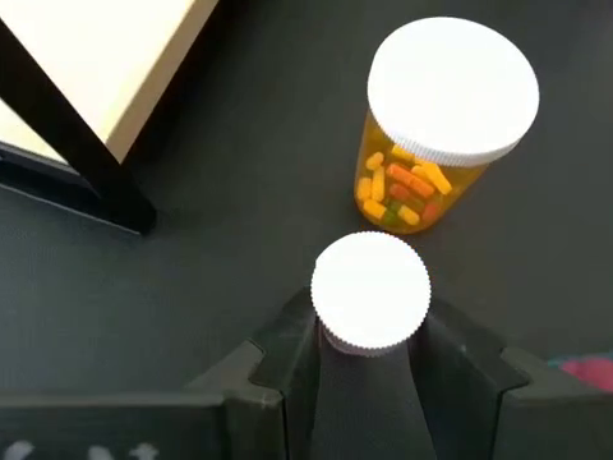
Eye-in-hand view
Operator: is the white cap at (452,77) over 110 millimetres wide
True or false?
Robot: false
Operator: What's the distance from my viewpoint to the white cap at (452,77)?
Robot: 112 millimetres
